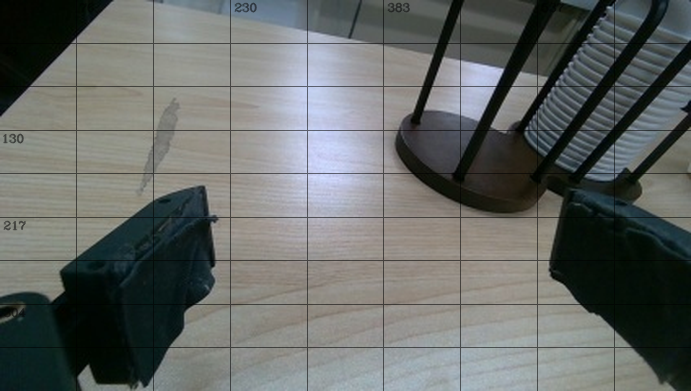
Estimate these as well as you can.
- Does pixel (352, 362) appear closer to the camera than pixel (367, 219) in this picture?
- yep
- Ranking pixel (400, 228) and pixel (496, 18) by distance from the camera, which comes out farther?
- pixel (496, 18)
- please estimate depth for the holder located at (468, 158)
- approx. 21.0 cm
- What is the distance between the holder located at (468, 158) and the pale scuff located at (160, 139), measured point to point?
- approx. 17.5 cm
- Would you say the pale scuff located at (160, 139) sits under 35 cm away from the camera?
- yep
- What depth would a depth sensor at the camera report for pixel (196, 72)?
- approx. 26.1 cm
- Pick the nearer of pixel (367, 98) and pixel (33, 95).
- pixel (33, 95)
